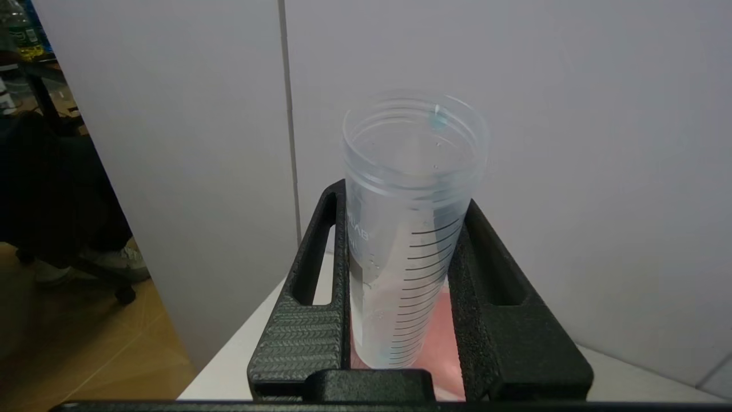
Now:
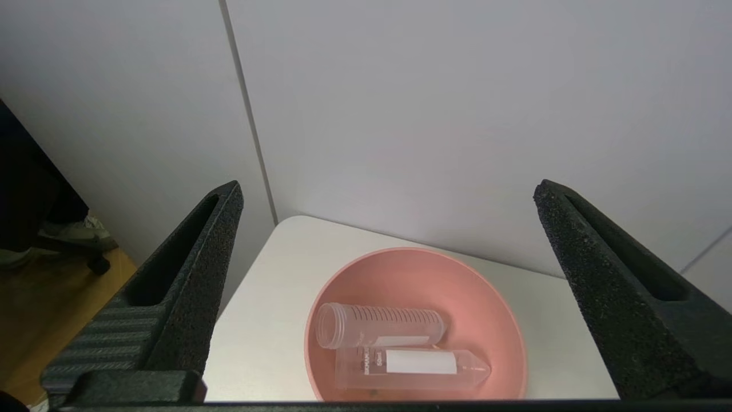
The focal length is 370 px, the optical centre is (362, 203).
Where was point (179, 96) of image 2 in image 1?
[233, 126]
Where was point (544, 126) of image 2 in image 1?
[572, 174]
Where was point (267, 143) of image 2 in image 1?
[305, 175]
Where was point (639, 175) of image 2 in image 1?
[673, 232]
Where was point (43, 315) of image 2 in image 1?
[63, 337]
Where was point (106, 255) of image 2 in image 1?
[134, 286]
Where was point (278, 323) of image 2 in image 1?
hidden
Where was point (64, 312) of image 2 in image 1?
[83, 337]
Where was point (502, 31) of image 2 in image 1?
[531, 80]
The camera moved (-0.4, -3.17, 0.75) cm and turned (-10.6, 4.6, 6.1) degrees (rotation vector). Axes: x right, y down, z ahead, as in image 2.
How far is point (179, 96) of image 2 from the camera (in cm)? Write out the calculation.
Same point in image 1: (233, 126)
Lens distortion: small
Without the rotation = (233, 126) rotated by (10.6, -4.6, -6.1) degrees = (178, 64)
Parallax in y = 64 − 96 = -32 px
Pixels from centre = 64 − 203 = -139 px
Depth = (focal length × move down − pixels from centre × move ahead) ÷ parallax = (370 × (-3.17) − (-139) × 0.75) ÷ (-32) = (-1172.9 − (-104.25)) ÷ (-32) = -1068.65 ÷ (-32) = 33.4 cm
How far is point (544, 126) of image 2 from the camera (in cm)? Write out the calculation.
Same point in image 1: (572, 174)
Lens distortion: small
Without the rotation = (572, 174) rotated by (10.6, -4.6, -6.1) degrees = (533, 85)
Parallax in y = 85 − 126 = -41 px
Pixels from centre = 85 − 203 = -118 px
Depth = (focal length × move down − pixels from centre × move ahead) ÷ parallax = (370 × (-3.17) − (-118) × 0.75) ÷ (-41) = (-1172.9 − (-88.5)) ÷ (-41) = -1084.4 ÷ (-41) = 26.4 cm
